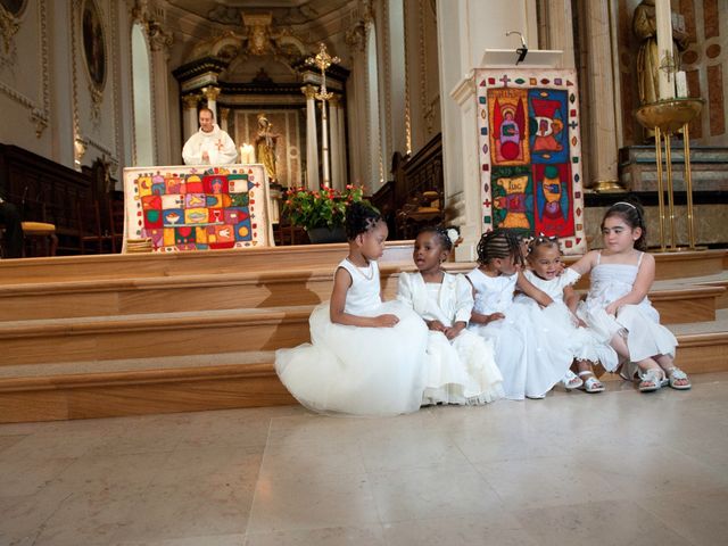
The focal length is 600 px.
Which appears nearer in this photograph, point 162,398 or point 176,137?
point 162,398

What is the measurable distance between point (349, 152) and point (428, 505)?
15.7m

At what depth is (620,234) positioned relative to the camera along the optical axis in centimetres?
308

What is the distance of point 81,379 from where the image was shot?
107 inches

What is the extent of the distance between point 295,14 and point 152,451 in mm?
16290

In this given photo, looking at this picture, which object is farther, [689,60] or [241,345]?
[689,60]

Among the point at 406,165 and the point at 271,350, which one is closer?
the point at 271,350

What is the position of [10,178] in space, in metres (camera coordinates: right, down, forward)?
(-4.75, -1.28, 8.04)

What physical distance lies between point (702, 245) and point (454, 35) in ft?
12.5

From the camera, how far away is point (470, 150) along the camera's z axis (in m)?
4.90

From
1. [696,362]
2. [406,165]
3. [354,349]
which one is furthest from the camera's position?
[406,165]

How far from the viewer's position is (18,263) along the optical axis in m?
4.60

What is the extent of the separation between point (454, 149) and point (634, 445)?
4.86 m

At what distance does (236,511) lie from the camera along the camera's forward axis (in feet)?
5.28

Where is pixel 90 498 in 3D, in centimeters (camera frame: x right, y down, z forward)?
(-80, 66, 174)

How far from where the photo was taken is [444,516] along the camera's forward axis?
4.99ft

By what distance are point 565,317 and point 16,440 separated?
99.3 inches

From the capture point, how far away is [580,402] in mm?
2648

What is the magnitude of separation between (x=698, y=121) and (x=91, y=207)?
9.86 m

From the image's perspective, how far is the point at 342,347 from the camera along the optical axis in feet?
8.77

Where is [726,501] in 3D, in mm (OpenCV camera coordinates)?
(941, 592, 1551)

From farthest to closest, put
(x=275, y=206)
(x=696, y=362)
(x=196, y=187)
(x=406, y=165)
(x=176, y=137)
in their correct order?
(x=176, y=137) → (x=275, y=206) → (x=406, y=165) → (x=196, y=187) → (x=696, y=362)

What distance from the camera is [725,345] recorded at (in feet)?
10.4
